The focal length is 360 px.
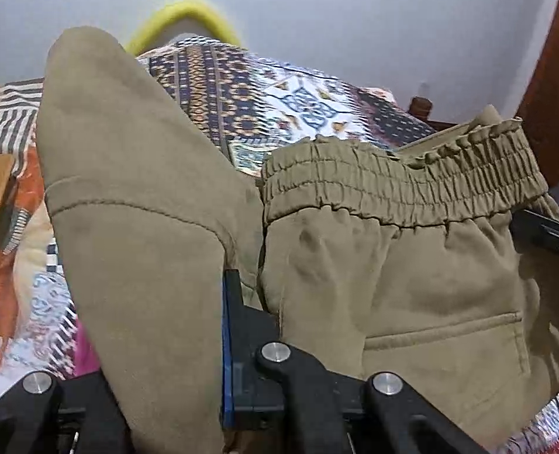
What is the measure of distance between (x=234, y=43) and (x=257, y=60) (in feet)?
2.528

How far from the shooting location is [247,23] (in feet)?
4.076

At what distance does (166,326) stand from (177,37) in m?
1.362

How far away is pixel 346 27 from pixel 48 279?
4.925 ft

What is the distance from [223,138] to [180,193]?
1.352 feet

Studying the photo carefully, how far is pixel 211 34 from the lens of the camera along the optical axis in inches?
47.83

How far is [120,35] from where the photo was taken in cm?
111.0

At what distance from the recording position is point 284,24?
129.0 centimetres

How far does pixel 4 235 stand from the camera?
16.96 inches

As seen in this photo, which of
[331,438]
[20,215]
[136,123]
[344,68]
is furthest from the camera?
[344,68]

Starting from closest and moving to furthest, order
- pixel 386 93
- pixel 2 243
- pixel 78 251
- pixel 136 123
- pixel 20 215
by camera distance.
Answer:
pixel 78 251 → pixel 136 123 → pixel 2 243 → pixel 20 215 → pixel 386 93

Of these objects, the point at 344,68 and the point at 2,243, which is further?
the point at 344,68

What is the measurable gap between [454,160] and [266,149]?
34.3cm

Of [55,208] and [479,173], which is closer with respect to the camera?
[55,208]

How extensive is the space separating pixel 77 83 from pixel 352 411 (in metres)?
0.116

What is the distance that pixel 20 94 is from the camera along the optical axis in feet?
2.038

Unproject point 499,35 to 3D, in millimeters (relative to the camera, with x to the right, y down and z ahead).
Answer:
(1354, -1037, 1600)

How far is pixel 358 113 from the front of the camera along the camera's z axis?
0.644m

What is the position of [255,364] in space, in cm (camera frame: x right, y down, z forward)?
(-0.5, 3.4, 8.4)

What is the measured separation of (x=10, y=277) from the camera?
387 mm

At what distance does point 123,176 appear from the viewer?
91mm

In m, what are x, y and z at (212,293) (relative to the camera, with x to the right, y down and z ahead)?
(-0.018, 0.018, 0.096)

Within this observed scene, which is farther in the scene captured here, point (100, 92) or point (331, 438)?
point (100, 92)
